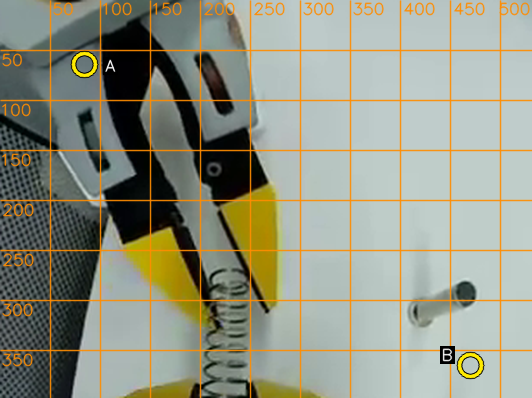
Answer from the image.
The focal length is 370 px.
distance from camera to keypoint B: 17.4 cm
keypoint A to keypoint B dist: 23.9 cm
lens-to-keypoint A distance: 10.7 cm
